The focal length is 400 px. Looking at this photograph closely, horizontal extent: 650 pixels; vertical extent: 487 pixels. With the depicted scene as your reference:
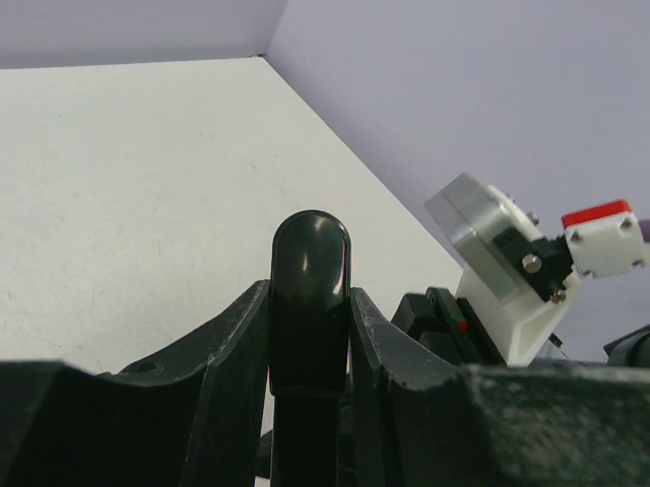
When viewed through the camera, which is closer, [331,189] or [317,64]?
[331,189]

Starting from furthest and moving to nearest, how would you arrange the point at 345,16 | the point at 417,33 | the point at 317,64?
the point at 317,64, the point at 345,16, the point at 417,33

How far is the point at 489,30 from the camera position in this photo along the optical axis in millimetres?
601

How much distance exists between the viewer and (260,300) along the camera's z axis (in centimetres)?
12.0

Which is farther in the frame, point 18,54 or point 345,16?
point 345,16

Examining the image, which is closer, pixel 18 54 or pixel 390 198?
pixel 18 54

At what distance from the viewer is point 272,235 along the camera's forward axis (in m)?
0.556

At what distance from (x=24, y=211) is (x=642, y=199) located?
787 mm

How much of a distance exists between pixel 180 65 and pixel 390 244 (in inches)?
18.78

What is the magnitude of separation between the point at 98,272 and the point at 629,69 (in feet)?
2.297

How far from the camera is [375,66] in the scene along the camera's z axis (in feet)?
2.395

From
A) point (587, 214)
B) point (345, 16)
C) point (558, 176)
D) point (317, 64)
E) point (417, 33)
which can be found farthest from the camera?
point (317, 64)

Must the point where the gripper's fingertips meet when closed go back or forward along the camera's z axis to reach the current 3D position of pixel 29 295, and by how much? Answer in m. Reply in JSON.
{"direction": "forward", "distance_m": 0.221}

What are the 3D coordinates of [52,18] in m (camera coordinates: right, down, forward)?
(-0.355, -0.301, 0.518)

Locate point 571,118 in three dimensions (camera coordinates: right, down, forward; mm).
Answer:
(365, -191, 581)

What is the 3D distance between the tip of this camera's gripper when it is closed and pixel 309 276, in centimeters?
2.0

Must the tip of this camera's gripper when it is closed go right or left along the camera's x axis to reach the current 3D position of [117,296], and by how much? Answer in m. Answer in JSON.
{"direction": "left", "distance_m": 0.206}

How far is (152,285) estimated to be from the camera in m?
0.433

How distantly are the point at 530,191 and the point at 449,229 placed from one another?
1.930ft

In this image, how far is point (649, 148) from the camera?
541mm

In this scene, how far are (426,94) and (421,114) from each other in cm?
3.3

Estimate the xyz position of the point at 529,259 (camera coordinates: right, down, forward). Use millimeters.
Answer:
(68, 4, 130)

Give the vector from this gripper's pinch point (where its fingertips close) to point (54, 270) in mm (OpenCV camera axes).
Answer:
(-262, 5, 244)

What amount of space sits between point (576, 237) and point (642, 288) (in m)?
0.655

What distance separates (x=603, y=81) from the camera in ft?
1.783

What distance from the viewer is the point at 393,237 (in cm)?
68.3

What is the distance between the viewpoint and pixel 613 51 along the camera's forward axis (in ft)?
1.724
